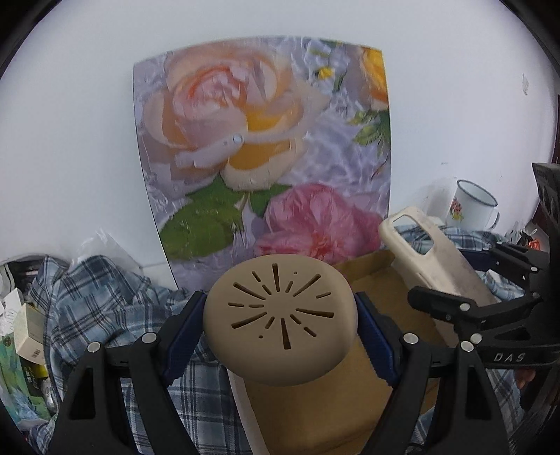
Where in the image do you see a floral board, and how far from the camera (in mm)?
(263, 147), 209 mm

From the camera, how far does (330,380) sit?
0.565ft

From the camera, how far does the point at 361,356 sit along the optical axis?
18.9 centimetres

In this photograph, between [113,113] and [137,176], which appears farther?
[137,176]

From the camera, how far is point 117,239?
0.266 metres

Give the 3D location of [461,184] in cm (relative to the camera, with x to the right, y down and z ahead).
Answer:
(38.1, -10.9, 32.4)

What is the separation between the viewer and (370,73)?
18.8 cm

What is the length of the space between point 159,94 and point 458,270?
1.064 feet

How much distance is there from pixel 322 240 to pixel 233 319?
191mm

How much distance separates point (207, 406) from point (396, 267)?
0.287 metres

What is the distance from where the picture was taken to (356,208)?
0.258 meters

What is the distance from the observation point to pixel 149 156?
18.6 centimetres

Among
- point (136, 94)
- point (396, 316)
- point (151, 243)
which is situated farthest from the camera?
point (151, 243)

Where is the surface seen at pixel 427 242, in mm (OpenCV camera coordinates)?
(226, 8, 275)

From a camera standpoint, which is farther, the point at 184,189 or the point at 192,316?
the point at 184,189

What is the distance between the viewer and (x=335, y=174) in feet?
0.772

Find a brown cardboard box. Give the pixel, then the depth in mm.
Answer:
[385, 280], 259 mm

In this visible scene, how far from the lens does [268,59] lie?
0.551 feet

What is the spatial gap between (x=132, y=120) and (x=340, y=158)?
0.822ft
